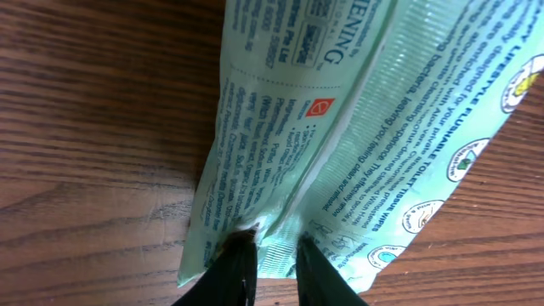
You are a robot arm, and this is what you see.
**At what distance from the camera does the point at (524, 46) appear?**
6.1 centimetres

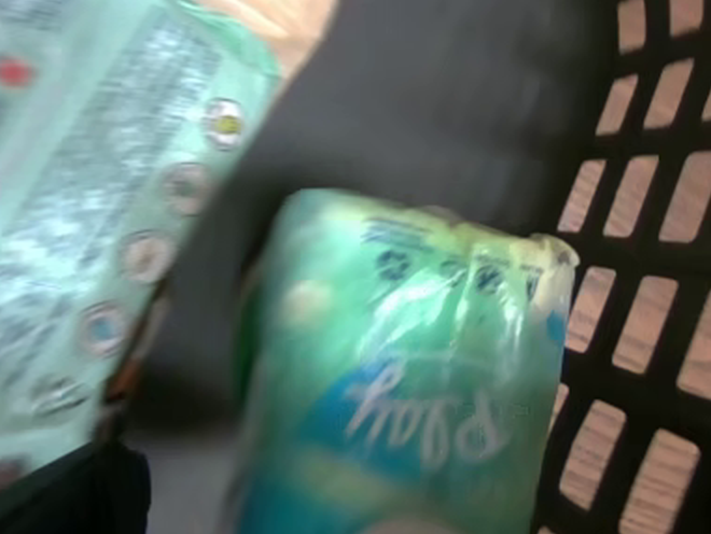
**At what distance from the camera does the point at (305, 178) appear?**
20.3 centimetres

